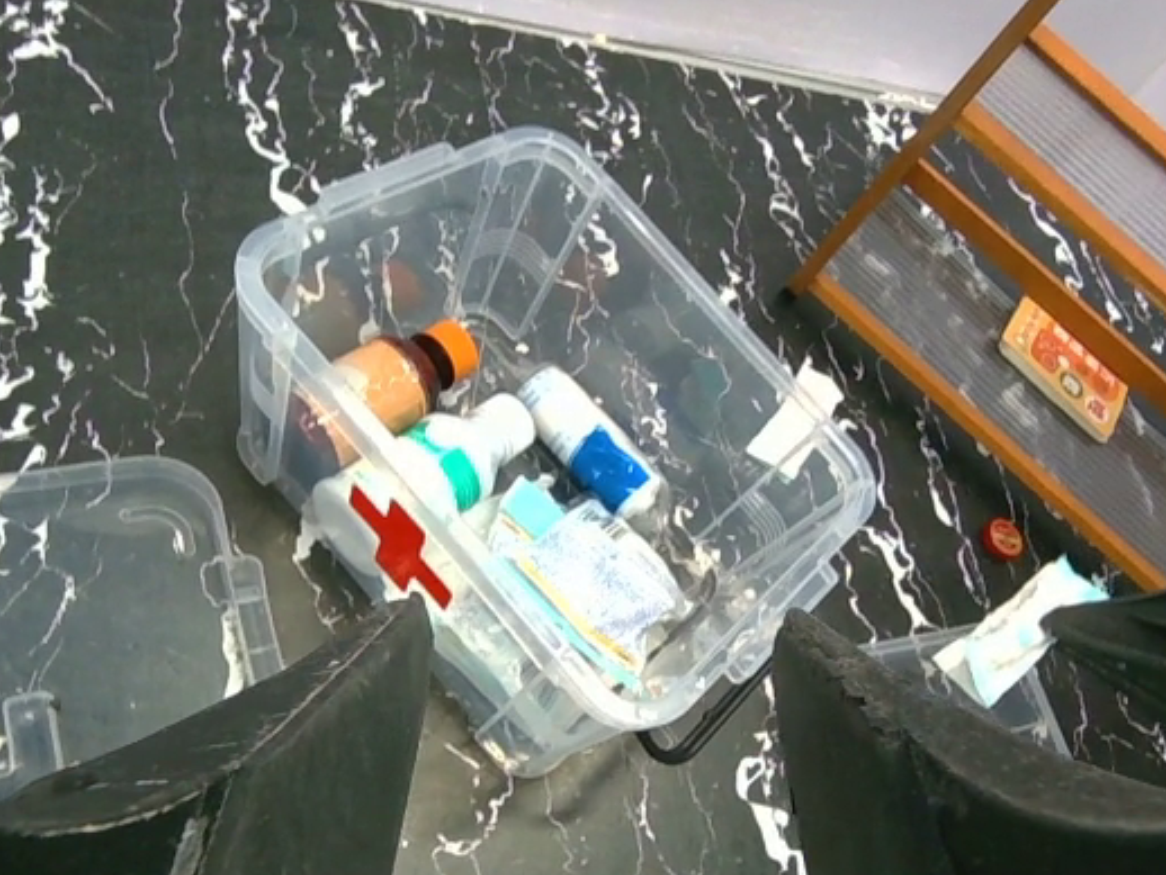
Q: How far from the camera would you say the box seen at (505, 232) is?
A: Roughly 40.7 cm.
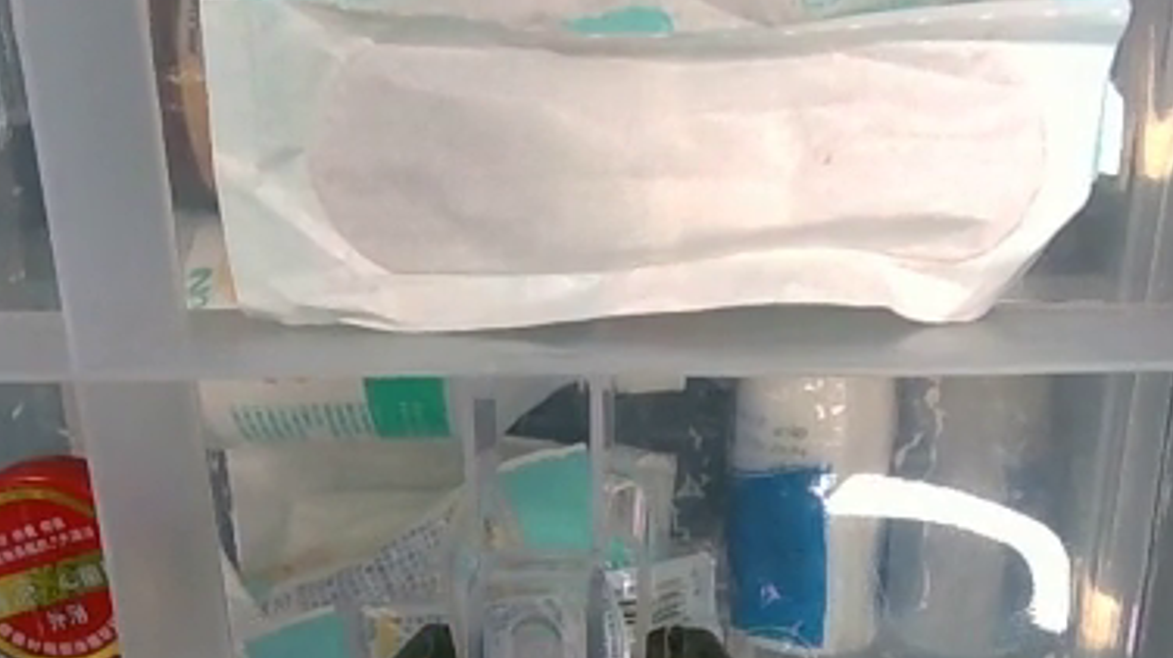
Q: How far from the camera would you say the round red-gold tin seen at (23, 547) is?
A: Roughly 13.5 cm.
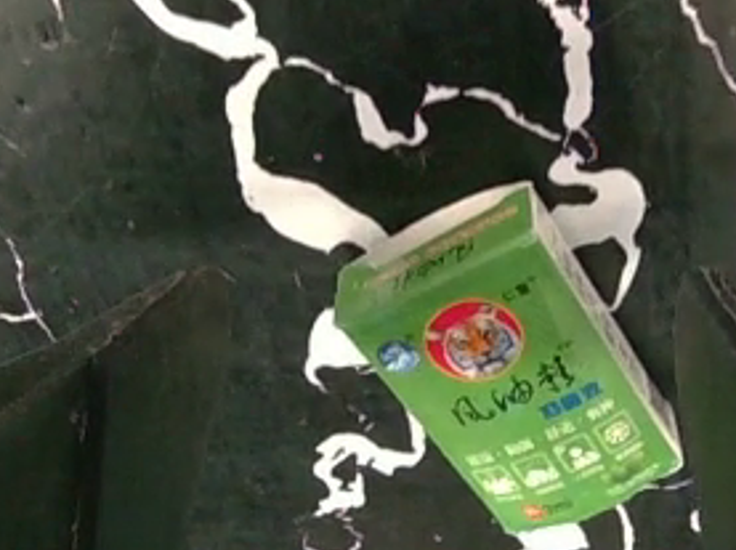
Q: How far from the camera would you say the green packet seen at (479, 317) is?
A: Roughly 15.7 cm.
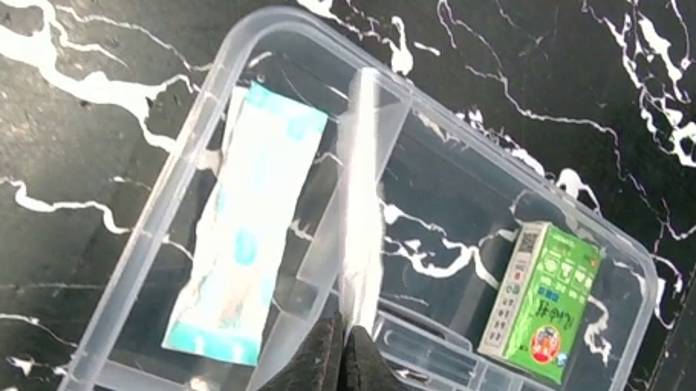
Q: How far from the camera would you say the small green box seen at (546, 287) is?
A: Roughly 23.2 cm.
